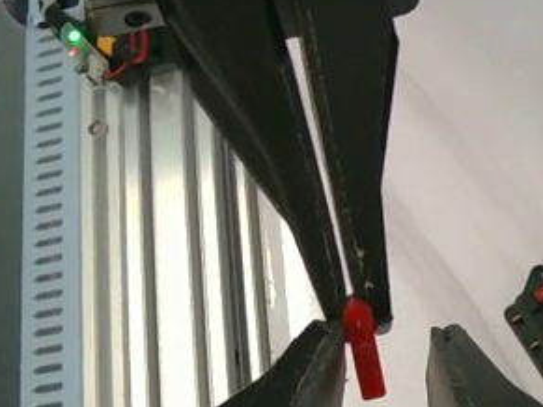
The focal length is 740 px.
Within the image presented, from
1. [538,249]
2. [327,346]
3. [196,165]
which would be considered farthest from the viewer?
[196,165]

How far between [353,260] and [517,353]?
23.3 cm

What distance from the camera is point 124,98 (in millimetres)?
484

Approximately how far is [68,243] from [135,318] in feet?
0.224

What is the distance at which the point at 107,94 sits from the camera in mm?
490

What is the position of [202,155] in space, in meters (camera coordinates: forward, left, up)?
(0.450, 0.039, 0.027)

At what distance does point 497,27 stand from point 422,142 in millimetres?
79

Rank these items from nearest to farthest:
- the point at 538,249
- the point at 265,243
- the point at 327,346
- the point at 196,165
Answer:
the point at 327,346 → the point at 538,249 → the point at 265,243 → the point at 196,165

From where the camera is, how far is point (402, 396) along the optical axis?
359mm

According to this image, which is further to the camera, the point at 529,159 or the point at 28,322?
the point at 28,322

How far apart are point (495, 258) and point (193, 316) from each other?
17.1 centimetres

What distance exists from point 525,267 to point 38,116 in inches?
12.84

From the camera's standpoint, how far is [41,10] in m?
0.520

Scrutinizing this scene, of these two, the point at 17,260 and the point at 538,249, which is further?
the point at 17,260

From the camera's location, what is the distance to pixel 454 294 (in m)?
0.364

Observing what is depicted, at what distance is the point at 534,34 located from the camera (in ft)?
1.287

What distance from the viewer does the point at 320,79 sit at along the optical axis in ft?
0.430

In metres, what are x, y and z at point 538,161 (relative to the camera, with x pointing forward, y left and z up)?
(0.368, -0.139, 0.022)

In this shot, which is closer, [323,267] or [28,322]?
[323,267]

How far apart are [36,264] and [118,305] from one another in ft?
0.214

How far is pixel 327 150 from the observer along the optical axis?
137mm

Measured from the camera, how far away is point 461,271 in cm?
36.6

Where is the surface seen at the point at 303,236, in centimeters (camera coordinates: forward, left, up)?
(14.2, -0.6, -0.6)
